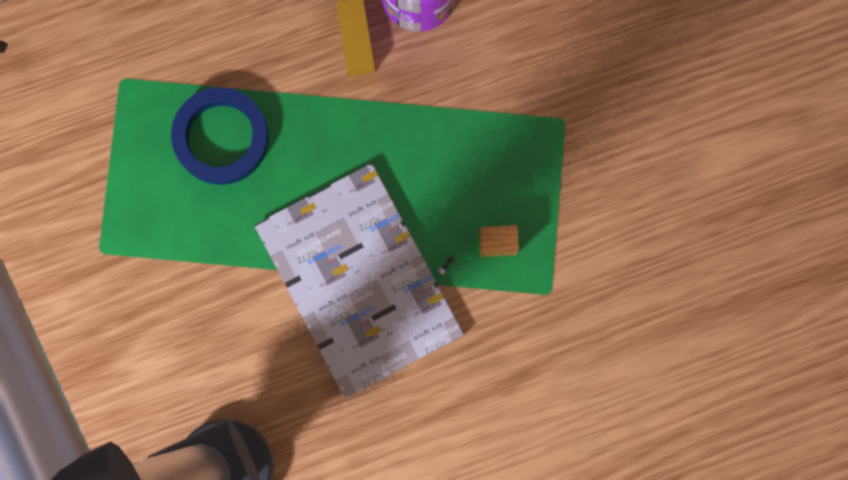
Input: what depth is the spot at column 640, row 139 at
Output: 5.2 feet.
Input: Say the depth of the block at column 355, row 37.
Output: 5.1 feet.
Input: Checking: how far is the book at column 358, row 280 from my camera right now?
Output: 5.0 feet.
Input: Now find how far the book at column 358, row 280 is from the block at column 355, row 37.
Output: 0.9 feet.
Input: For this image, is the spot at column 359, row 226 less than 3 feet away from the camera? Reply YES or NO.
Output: NO.
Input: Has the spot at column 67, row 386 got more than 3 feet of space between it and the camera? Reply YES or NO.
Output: YES.
